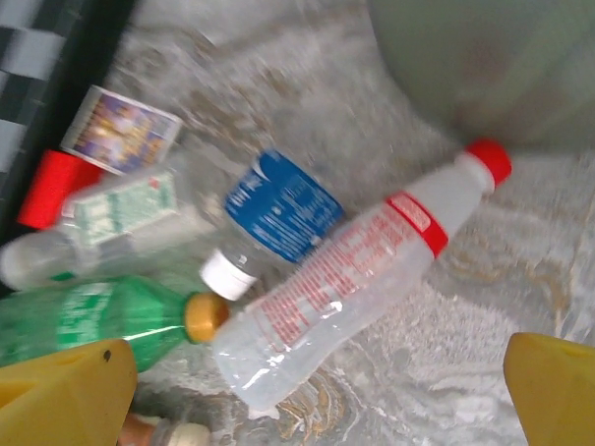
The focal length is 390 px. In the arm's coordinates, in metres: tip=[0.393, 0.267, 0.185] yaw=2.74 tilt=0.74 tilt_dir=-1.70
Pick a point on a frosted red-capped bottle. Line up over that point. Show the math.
Frosted red-capped bottle: pixel (344, 279)
Going straight down, the gripper lands at: (381, 328)
Error right in the picture ≈ -0.012 m
Error up in the picture ≈ 0.028 m
Picture right, in the arm's axes = (cos(yaw), sin(yaw)) = (cos(2.74), sin(2.74)) = (-0.920, 0.391)
Picture up, in the arm's axes = (-sin(yaw), cos(yaw)) = (-0.391, -0.920)
Move = error right × picture right + error up × picture up = -0.012 × (-0.920, 0.391) + 0.028 × (-0.391, -0.920) = (0.000, -0.030) m
New position = tip + move = (0.393, 0.267) + (0.000, -0.030) = (0.393, 0.237) m
Length of the move = √(0.000² + (-0.030)²) = 0.030 m
Lined up before moving (within 0.02 m)? 0.030 ≥ 0.02, so no
